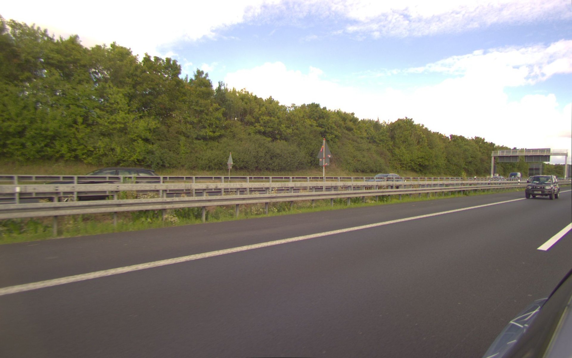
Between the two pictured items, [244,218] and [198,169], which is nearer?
[244,218]

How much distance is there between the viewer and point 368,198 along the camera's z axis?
1649 centimetres

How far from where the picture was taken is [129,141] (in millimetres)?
27569

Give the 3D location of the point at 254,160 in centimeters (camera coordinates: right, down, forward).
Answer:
(-334, -174, 3575)

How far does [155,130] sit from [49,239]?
2552cm

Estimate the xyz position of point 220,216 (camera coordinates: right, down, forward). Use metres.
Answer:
(-2.17, 1.36, 10.39)

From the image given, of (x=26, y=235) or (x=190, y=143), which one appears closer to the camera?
(x=26, y=235)

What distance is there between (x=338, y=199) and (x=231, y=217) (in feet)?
25.7

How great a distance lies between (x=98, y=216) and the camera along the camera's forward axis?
952 centimetres

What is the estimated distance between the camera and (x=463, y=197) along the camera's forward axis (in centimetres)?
2110

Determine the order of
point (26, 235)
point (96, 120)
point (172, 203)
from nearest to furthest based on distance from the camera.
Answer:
point (26, 235) < point (172, 203) < point (96, 120)

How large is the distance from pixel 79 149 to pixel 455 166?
263 ft

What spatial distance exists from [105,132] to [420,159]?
190 ft

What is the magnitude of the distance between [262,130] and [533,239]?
1324 inches

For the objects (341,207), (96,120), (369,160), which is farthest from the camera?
(369,160)

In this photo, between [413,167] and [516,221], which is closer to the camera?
[516,221]

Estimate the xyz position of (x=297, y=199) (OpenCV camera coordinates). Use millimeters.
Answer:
(614, 956, 12194)

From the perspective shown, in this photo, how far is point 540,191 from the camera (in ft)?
70.0

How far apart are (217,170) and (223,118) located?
7.42 metres

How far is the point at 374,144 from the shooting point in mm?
61603

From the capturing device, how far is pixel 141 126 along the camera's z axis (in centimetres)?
2722

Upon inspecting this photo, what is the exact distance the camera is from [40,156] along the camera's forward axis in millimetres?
24578

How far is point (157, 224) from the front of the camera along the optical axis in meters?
8.32
